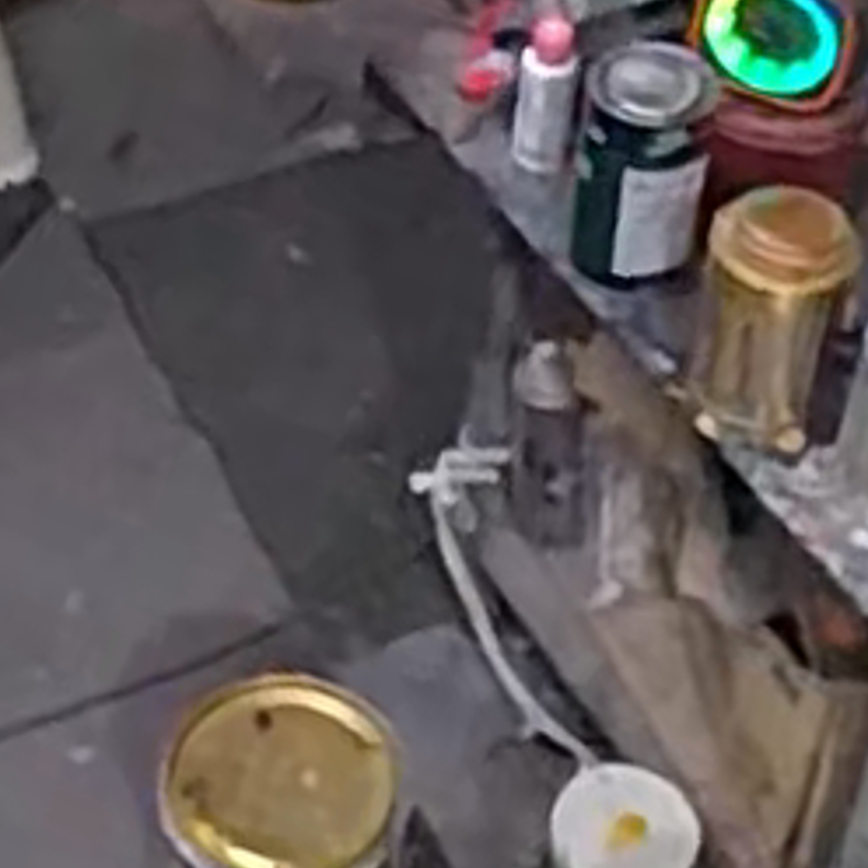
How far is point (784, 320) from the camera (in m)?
1.065
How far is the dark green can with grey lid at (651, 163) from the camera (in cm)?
118.1
